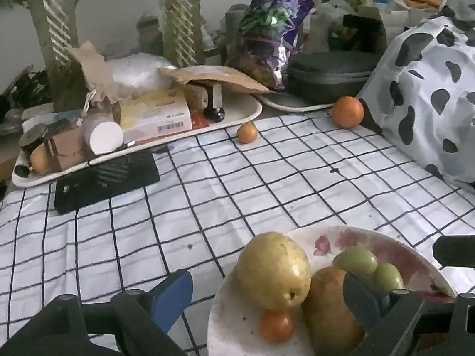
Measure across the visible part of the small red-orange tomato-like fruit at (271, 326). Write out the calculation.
Physical size: about 2.5 cm
Edge pixels: (259, 327), (294, 326)
Apparent size = sqrt((294 - 259)^2 + (327 - 326)^2) = 35 px
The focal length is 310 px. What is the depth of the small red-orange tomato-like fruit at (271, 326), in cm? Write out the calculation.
Distance from the camera = focal length * physical size / apparent size = 310 * 2.5 / 35 = 22.1 cm
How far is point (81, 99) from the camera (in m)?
0.48
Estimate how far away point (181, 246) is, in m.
0.30
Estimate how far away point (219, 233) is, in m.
0.31
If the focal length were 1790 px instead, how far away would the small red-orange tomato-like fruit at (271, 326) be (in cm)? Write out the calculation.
Distance from the camera = focal length * physical size / apparent size = 1790 * 2.5 / 35 = 127.9 cm
